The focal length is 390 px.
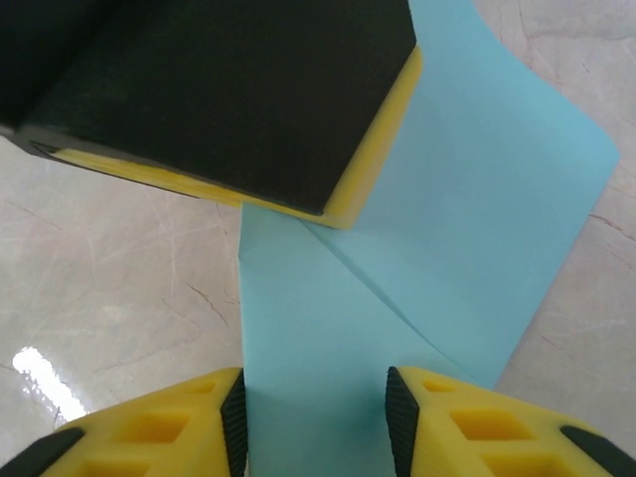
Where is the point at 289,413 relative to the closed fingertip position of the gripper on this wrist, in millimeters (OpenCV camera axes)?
(-7, 7, 1)

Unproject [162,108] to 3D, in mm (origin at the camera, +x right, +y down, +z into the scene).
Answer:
(-17, -15, 43)

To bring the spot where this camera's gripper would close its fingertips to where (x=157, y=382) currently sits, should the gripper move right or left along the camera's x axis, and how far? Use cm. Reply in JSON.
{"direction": "left", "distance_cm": 4.8}

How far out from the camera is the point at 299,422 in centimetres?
9.4

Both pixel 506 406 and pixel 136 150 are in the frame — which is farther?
pixel 506 406

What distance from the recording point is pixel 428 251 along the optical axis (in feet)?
0.397

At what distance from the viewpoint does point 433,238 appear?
123mm

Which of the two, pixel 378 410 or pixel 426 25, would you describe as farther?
pixel 426 25

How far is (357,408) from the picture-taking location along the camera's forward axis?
0.099 metres

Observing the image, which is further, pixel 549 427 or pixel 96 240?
pixel 96 240

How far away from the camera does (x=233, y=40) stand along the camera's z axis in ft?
0.152

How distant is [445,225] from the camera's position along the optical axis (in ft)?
0.412

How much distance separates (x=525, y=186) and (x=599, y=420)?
7.5 centimetres

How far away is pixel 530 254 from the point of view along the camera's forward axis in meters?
0.126

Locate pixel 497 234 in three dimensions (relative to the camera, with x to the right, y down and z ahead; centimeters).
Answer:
(6.0, -0.2, 12.6)

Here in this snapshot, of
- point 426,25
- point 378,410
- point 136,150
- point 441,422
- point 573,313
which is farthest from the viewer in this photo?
point 426,25

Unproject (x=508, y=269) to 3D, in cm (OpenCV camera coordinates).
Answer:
(6.2, 0.9, 12.3)

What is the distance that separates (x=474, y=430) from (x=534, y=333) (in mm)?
65

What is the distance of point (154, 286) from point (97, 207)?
37 millimetres

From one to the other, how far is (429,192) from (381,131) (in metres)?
0.072

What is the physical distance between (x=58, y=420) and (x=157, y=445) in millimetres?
79

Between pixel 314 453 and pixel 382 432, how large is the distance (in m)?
0.019

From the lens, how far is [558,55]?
0.155 m

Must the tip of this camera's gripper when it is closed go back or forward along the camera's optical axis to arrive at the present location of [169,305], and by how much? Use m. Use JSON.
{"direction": "forward", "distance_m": 0.031}

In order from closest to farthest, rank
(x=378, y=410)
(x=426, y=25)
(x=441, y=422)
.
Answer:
(x=441, y=422) → (x=378, y=410) → (x=426, y=25)

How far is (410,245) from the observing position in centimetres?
12.1

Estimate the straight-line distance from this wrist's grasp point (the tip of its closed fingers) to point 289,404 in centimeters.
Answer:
0.9
